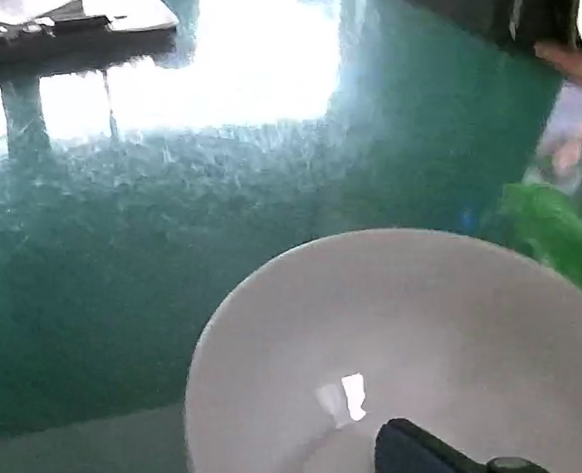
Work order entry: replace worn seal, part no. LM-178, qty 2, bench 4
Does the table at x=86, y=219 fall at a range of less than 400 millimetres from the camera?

yes

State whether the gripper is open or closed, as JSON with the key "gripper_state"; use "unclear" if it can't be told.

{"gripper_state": "unclear"}

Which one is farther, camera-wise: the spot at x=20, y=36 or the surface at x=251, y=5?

the surface at x=251, y=5

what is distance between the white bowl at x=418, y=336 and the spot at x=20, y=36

333 millimetres

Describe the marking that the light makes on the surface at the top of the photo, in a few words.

Bright white glare with streaky reflections

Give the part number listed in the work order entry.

LM-178

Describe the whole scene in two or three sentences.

A large white bowl or dish sits on a shiny green surface, with a dark object in front of it at the bottom edge. Bright light reflects off the surface near the top, where a dark and white object lies in the left corner. On the right are a blurry bright green object and, above it, part of a hand by something dark.

